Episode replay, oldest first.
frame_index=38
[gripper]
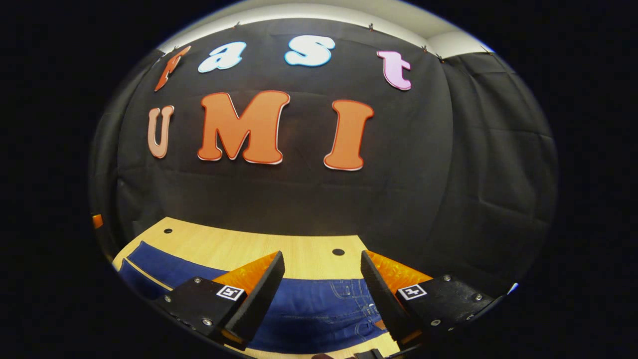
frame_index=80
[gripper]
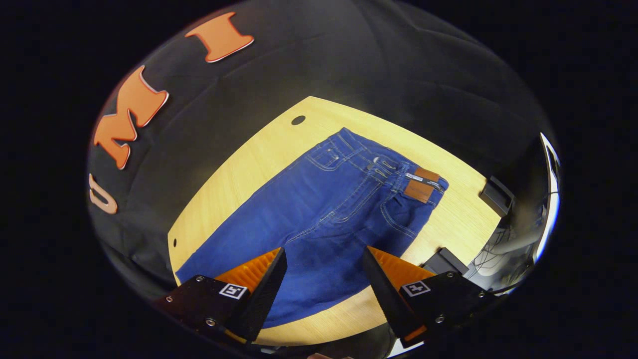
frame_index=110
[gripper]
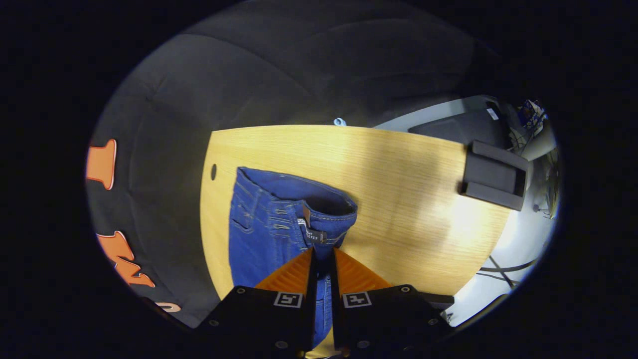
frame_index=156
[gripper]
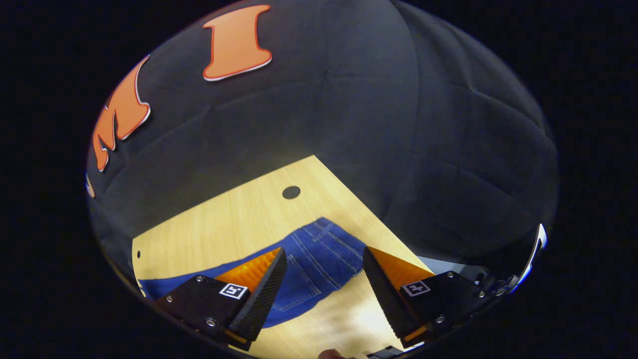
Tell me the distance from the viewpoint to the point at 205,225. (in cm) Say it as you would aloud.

thirty-seven centimetres

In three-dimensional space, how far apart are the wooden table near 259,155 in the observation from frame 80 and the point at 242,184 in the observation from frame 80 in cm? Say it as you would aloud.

twelve centimetres

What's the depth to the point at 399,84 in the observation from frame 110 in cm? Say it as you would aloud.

fifty-three centimetres

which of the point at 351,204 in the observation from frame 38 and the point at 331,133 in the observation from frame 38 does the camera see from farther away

the point at 351,204 in the observation from frame 38

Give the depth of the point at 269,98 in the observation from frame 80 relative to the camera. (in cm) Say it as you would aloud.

forty-eight centimetres

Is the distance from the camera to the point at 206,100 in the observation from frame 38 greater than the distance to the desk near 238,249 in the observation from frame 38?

nope

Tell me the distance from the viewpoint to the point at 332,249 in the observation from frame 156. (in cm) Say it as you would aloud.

twenty-eight centimetres

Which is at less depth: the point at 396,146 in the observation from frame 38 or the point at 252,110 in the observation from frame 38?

the point at 252,110 in the observation from frame 38

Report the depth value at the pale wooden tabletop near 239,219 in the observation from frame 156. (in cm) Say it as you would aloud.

thirty-eight centimetres

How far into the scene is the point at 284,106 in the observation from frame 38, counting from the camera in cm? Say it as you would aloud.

forty-eight centimetres

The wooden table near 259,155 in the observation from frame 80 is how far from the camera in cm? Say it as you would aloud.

forty-seven centimetres

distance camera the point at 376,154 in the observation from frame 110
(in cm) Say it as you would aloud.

fifteen centimetres

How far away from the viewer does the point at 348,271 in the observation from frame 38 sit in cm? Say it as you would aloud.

forty-seven centimetres

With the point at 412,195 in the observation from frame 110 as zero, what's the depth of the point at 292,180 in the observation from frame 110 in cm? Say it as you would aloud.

seven centimetres

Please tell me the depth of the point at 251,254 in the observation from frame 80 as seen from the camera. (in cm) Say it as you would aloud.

twenty-nine centimetres

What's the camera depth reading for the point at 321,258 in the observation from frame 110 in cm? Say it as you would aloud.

twelve centimetres

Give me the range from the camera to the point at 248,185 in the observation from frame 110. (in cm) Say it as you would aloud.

twenty-five centimetres

